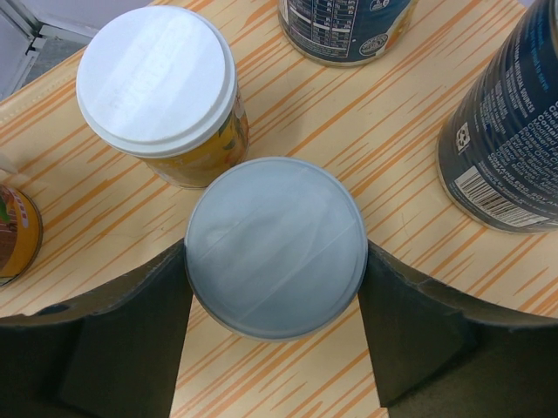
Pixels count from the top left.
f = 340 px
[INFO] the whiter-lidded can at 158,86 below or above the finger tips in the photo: Above
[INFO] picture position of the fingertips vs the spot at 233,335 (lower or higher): Higher
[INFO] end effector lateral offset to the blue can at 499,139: Right by 8.5 centimetres
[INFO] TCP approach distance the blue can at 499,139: 1.9 centimetres
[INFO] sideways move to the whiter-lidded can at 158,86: Left by 4.6 centimetres
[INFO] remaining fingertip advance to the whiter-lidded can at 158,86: 4.3 centimetres
